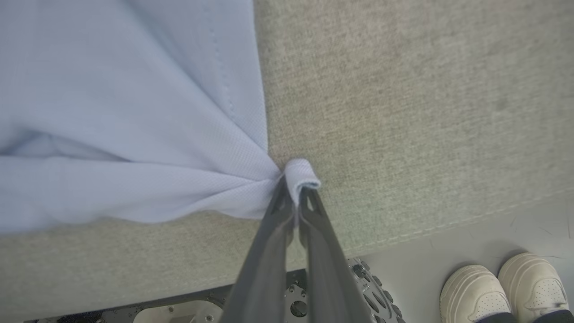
Query: What's the depth to point 293,146? [mm] Reply in plain English.
Result: From the look of it, point 293,146 is 92 mm from the camera.
Query: Estimate how far from the lens point 302,92 is. [mm] Reply in plain English.
Result: Point 302,92 appears at a camera distance of 83 mm.
Query: how far away is point 282,84 from the camera in this shot
[mm] Reply in plain English.
Result: The camera sees point 282,84 at a depth of 82 mm.
